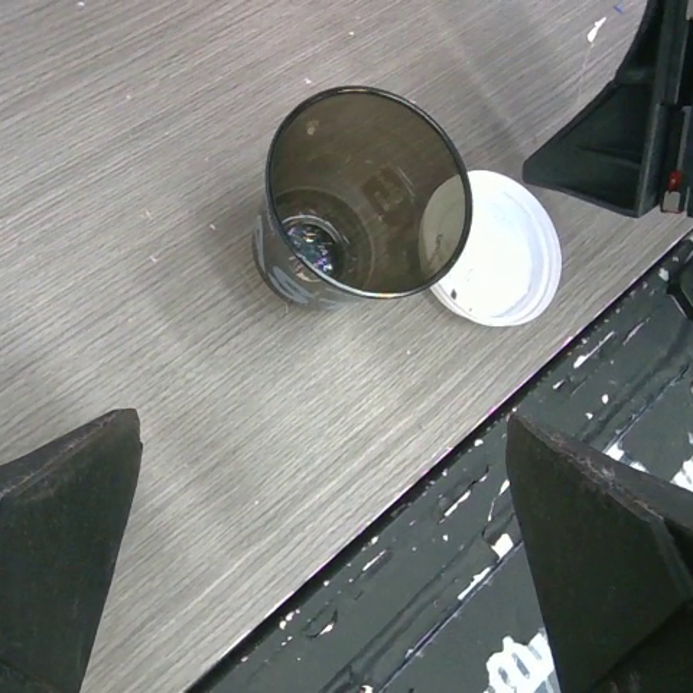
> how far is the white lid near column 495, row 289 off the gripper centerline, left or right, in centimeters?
That's 9.9 centimeters to the right.
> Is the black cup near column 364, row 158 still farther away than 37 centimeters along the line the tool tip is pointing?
No
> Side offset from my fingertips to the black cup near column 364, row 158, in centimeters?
1.8 centimeters to the right.
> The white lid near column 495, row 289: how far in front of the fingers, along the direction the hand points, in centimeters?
About 18.1 centimeters along the axis.
